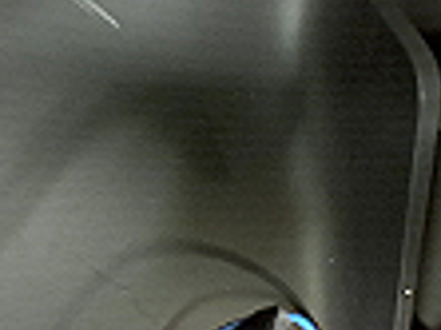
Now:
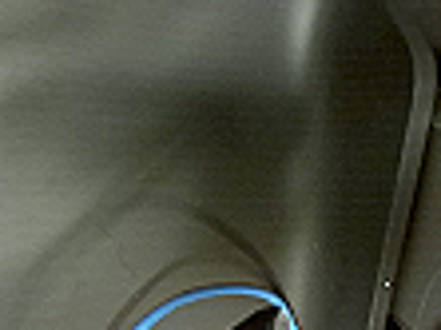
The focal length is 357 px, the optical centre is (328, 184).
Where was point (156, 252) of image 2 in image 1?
[172, 294]
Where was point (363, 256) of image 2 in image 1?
[381, 267]
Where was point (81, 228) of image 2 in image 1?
[91, 286]
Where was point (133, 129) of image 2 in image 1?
[127, 178]
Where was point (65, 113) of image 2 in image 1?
[53, 175]
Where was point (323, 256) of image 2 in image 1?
[340, 269]
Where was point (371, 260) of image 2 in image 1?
[390, 271]
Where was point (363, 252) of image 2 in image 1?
[381, 263]
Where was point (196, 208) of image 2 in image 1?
[205, 244]
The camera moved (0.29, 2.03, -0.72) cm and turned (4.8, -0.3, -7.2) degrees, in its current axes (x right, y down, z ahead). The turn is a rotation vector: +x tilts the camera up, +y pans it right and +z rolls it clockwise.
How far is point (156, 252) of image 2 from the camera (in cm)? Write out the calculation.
Same point in image 1: (172, 294)
Lens distortion: small
Corrected for the turn = (172, 294) rotated by (-4.8, 0.3, 7.2) degrees = (155, 306)
Parallax in y = 306 − 252 = 54 px
Pixels from centre = 306 − 184 = 122 px
Depth = (focal length × move down − pixels from centre × move ahead) ÷ parallax = (357 × 2.03 − 122 × (-0.72)) ÷ 54 = (724.71 − (-87.84)) ÷ 54 = 812.55 ÷ 54 = 15.0 cm
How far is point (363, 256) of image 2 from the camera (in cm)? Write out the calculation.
Same point in image 1: (381, 267)
Lens distortion: small
Corrected for the turn = (381, 267) rotated by (-4.8, 0.3, 7.2) degrees = (371, 306)
Parallax in y = 306 − 256 = 50 px
Pixels from centre = 306 − 184 = 122 px
Depth = (focal length × move down − pixels from centre × move ahead) ÷ parallax = (357 × 2.03 − 122 × (-0.72)) ÷ 50 = (724.71 − (-87.84)) ÷ 50 = 812.55 ÷ 50 = 16.3 cm
